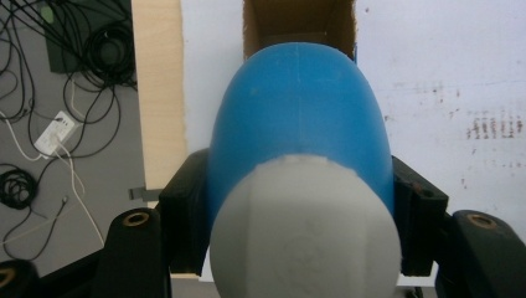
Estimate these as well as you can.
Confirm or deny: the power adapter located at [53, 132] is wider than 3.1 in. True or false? True
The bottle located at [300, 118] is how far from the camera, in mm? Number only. 65
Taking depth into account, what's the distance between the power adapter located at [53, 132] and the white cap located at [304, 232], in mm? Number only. 1463
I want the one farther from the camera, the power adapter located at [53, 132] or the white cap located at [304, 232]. power adapter
